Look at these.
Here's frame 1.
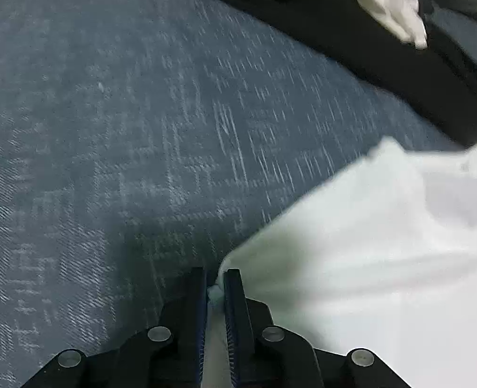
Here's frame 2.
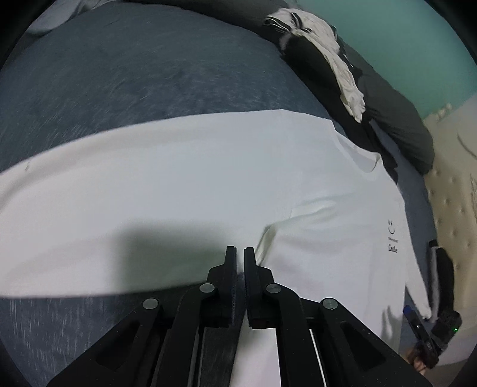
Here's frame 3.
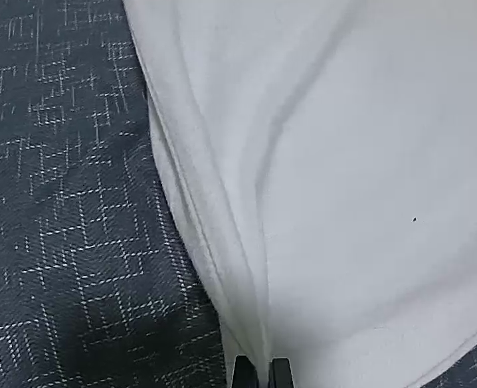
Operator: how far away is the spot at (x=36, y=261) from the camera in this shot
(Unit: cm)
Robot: 12.4
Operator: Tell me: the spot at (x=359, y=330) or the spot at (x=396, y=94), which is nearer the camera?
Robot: spot at (x=359, y=330)
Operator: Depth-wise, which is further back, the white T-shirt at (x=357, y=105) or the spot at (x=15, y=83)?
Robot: white T-shirt at (x=357, y=105)
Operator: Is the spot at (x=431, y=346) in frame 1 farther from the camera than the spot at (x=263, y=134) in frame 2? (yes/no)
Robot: No.
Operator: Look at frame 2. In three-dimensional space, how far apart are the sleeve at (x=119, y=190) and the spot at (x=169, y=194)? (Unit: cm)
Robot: 4.2
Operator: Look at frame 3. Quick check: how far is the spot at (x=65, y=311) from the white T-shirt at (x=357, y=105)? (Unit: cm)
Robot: 15.6
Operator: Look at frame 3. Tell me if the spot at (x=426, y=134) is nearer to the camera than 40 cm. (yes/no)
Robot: Yes.
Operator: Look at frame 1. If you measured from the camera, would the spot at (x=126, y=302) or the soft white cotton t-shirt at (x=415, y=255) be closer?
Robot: spot at (x=126, y=302)
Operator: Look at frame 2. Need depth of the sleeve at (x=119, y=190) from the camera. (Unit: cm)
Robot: 12.3
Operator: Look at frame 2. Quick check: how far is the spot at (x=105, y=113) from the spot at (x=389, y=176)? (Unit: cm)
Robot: 58.1
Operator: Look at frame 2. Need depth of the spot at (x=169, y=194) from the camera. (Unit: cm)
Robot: 14.0
